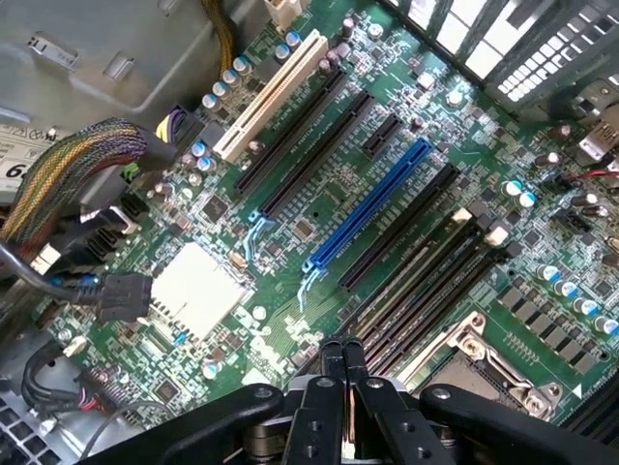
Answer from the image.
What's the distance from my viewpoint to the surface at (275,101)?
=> Somewhere near 0.207 meters.
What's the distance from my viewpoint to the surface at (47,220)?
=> Somewhere near 0.158 meters.
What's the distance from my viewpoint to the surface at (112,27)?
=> Somewhere near 0.151 meters.
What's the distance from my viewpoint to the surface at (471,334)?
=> Somewhere near 0.208 meters.
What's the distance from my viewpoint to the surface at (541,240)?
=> Somewhere near 0.206 meters.
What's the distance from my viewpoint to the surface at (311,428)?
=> Somewhere near 0.082 meters.
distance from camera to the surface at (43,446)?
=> I'd estimate 0.235 meters.
